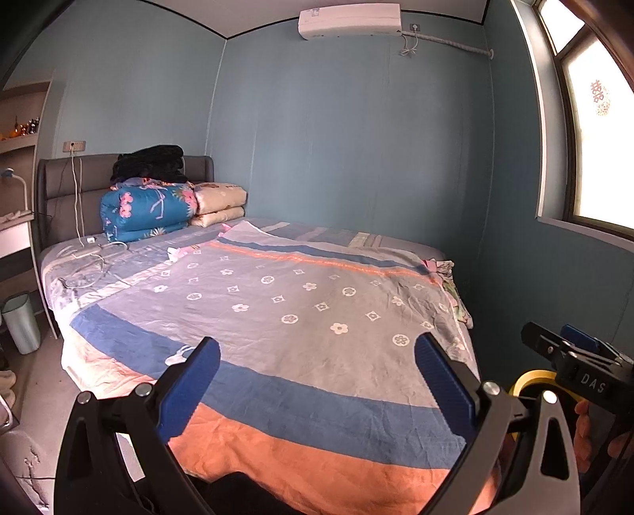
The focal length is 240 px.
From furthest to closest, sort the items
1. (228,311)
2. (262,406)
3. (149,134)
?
(149,134) → (228,311) → (262,406)

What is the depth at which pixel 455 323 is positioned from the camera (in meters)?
0.632

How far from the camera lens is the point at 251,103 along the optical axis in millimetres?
1931

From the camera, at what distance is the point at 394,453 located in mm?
269

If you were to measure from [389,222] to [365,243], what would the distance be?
0.381m

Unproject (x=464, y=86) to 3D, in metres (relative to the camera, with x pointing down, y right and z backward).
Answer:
(-1.436, 1.156, -1.238)

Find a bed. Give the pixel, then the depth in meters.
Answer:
(277,317), 0.641 meters

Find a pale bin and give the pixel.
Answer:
(20, 321)

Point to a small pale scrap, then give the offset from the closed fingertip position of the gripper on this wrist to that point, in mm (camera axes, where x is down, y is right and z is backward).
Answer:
(174, 253), offset (-103, -624, -804)

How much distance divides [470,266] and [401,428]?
171.1 cm

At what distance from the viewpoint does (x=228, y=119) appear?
6.774ft

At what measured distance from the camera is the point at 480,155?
1.374 m

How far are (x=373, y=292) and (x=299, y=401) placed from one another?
0.489 m

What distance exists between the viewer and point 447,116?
4.539 feet

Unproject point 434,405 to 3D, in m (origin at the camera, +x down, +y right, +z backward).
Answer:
(0.246, 0.211, -0.353)

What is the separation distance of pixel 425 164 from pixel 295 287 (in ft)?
4.713

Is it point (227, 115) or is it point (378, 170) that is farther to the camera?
point (227, 115)

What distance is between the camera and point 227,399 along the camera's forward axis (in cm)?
34.7

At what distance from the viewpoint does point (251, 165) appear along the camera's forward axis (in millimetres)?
2114

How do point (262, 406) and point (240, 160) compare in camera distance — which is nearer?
point (262, 406)
